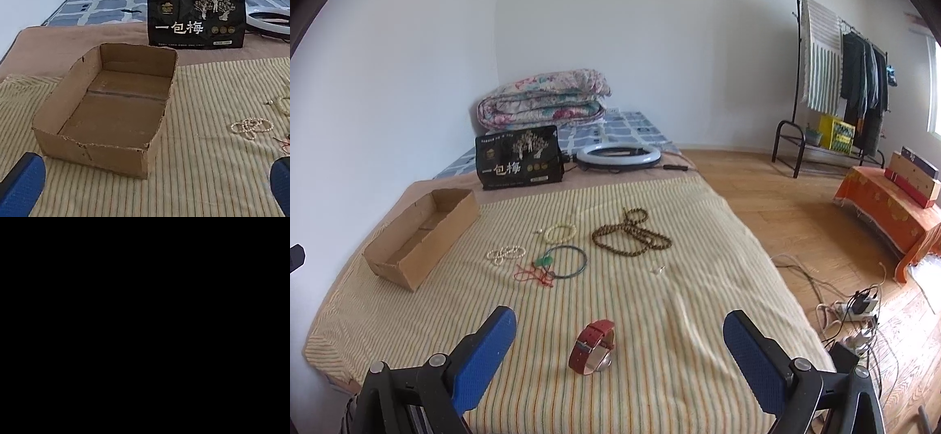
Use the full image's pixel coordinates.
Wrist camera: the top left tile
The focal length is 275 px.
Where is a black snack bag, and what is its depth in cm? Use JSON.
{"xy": [196, 15], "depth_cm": 62.6}
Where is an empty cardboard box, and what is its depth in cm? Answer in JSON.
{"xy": [105, 105], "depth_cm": 47.0}
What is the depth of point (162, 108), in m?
0.46
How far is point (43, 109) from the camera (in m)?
0.38
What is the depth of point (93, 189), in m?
0.33
